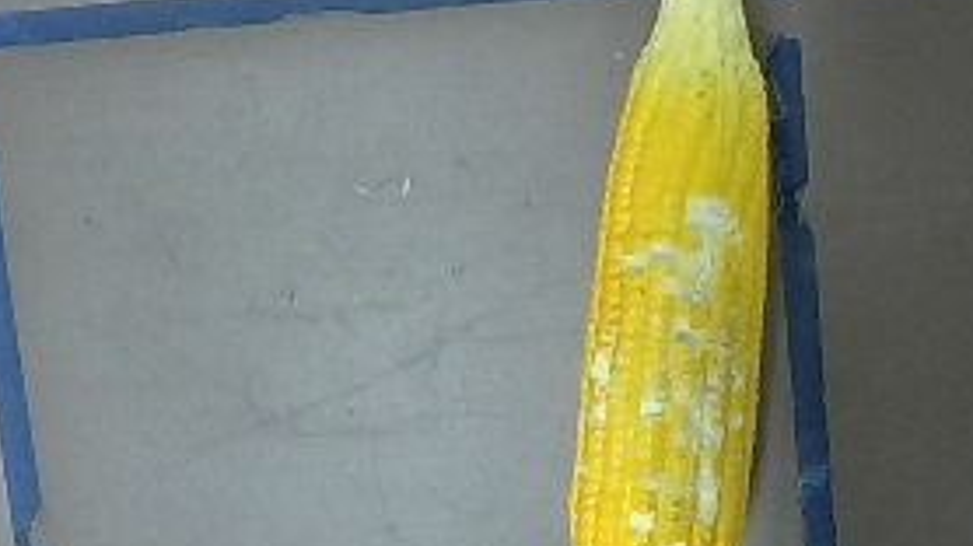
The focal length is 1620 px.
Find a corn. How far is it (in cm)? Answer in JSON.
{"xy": [670, 390], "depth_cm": 44.3}
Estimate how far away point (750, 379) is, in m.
0.456
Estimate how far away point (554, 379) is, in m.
0.495
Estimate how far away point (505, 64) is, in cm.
48.0
